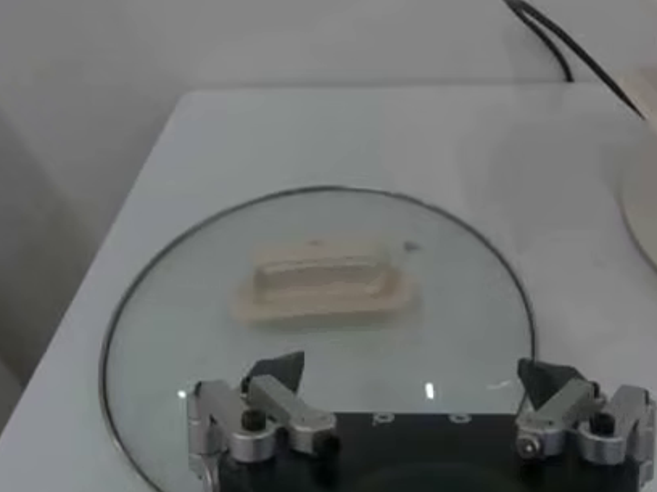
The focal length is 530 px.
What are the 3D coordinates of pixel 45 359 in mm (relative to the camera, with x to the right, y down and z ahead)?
(-169, 68, 337)

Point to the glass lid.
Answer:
(319, 303)

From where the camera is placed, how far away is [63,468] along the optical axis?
11.18 inches

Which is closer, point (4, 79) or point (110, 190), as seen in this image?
point (4, 79)

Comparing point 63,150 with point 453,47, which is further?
point 63,150

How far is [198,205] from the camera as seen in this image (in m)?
0.44

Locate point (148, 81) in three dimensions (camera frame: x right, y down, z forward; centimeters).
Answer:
(-18.7, -17.4, 57.9)

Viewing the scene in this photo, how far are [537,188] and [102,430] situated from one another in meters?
0.37

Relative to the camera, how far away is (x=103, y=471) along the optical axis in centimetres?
28.0

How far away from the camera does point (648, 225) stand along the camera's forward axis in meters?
0.37

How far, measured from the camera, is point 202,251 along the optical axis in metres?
0.40

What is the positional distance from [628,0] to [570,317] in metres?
0.39

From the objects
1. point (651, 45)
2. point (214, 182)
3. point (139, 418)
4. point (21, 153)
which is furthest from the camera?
point (21, 153)

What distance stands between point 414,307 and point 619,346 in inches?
5.20

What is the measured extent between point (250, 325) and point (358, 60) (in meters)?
0.35

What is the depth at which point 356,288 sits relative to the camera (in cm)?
32.3

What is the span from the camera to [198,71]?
1.884 ft

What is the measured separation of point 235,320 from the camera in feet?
1.13
